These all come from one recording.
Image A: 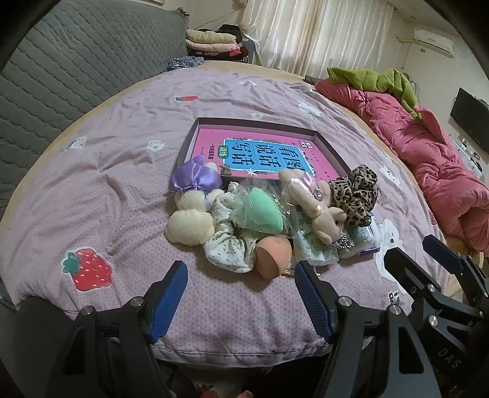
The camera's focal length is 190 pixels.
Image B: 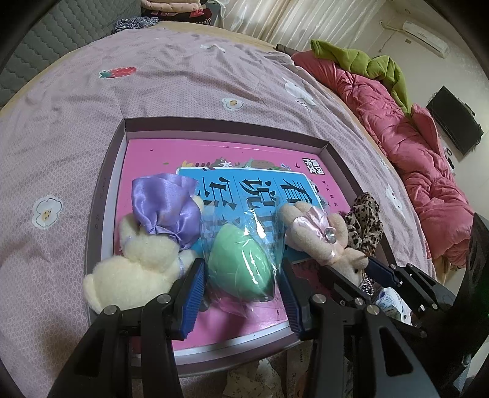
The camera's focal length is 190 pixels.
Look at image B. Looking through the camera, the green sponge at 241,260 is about 10.3 centimetres away.
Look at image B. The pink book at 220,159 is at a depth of 20.3 centimetres.
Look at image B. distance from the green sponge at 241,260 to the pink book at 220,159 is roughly 13.5 centimetres
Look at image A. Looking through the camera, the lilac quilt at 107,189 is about 22.8 centimetres away.
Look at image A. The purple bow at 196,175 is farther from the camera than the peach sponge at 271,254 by 4.0 centimetres.
